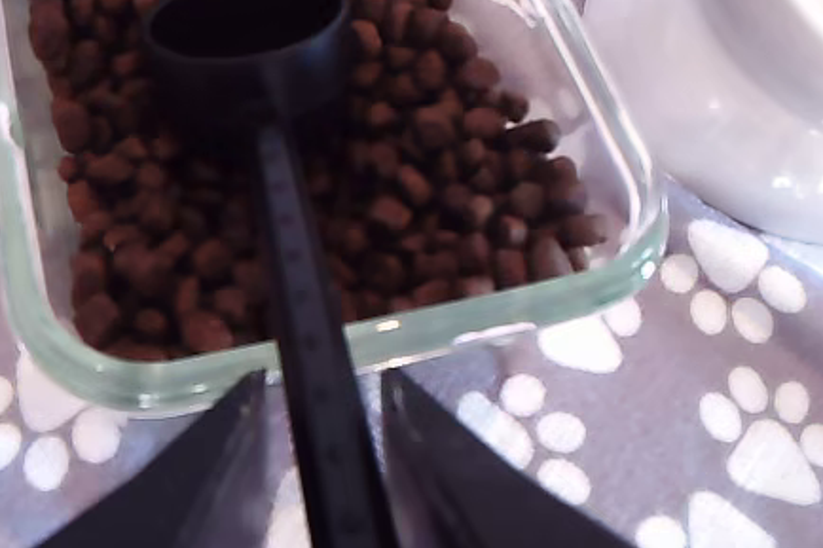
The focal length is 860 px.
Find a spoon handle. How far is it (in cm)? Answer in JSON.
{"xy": [321, 383], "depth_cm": 12.1}
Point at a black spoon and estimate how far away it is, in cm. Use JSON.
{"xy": [236, 76], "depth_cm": 17.0}
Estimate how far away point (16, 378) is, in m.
0.191
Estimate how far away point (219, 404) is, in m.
0.118
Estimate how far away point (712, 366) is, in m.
0.210
